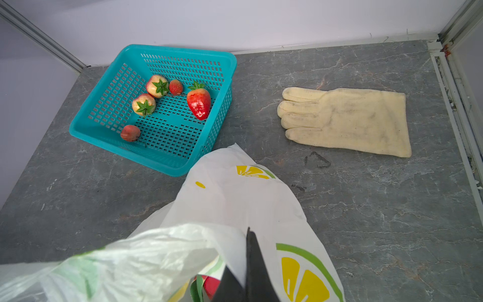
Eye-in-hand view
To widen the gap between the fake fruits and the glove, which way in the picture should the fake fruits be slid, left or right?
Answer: Left.
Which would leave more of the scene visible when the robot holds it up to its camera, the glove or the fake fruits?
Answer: The fake fruits.
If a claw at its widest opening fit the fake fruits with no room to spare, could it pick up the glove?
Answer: No.
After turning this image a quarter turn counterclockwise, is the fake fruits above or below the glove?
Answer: Below.
